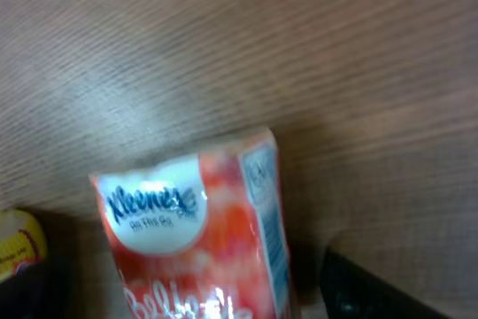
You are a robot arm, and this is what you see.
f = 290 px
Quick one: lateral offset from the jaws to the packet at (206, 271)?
Right by 0.3 cm.

